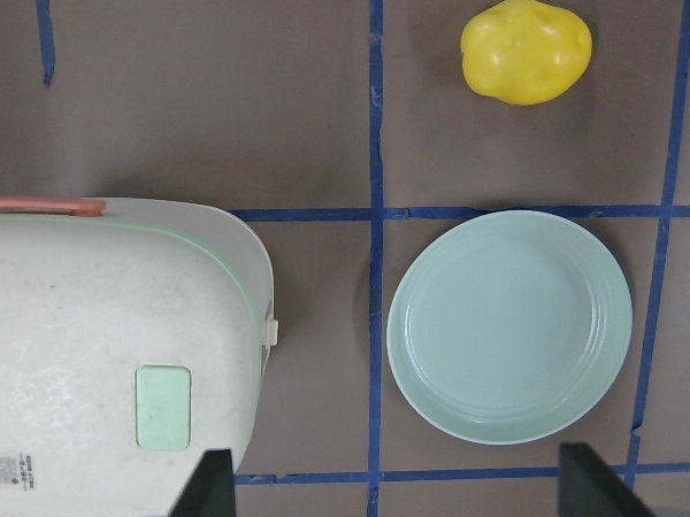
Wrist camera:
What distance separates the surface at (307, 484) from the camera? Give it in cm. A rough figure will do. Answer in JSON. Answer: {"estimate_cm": 48}
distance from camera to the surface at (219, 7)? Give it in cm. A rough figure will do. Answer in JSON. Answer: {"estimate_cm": 39}
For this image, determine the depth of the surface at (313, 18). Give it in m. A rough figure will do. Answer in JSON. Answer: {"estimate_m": 0.40}
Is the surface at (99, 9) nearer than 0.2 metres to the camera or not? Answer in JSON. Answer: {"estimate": false}
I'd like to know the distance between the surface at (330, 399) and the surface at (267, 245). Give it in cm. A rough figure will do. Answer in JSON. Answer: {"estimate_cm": 15}
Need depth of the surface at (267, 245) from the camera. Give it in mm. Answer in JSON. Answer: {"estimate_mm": 432}
